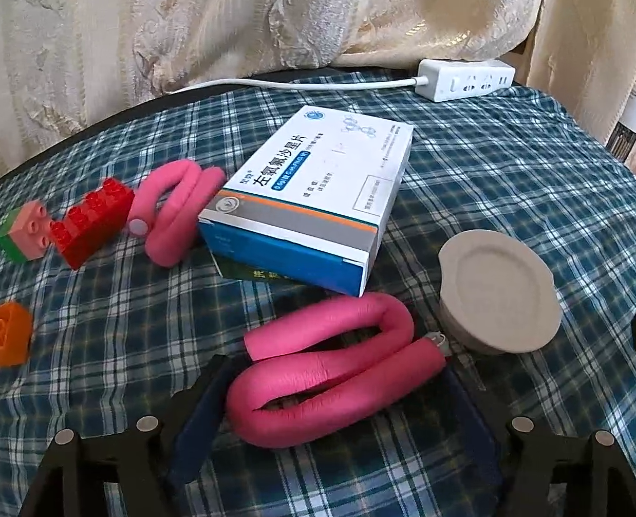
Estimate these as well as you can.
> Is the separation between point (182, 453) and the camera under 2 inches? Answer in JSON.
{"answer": false}
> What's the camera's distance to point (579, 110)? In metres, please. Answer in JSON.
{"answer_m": 0.369}
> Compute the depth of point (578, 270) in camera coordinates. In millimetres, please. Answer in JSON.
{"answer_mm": 150}
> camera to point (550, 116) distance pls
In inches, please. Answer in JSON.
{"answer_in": 12.4}
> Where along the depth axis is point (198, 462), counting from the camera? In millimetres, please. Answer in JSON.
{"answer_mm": 71}
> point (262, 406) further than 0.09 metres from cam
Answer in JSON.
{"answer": true}
